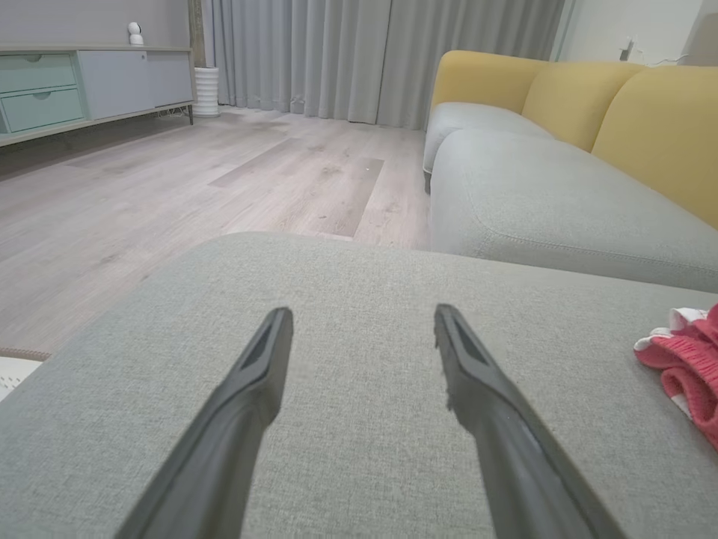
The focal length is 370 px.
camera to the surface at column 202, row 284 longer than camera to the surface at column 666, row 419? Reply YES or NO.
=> YES
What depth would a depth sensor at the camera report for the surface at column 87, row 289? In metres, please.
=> Maybe 0.93 meters.
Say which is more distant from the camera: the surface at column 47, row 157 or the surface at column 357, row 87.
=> I'd go with the surface at column 357, row 87.
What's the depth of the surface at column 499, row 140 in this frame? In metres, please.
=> The camera is 1.26 meters from the surface at column 499, row 140.
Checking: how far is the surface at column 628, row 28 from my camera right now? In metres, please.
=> Roughly 1.94 meters from the viewpoint.
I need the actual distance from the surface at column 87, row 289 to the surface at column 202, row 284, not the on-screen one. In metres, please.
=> Roughly 0.79 meters.
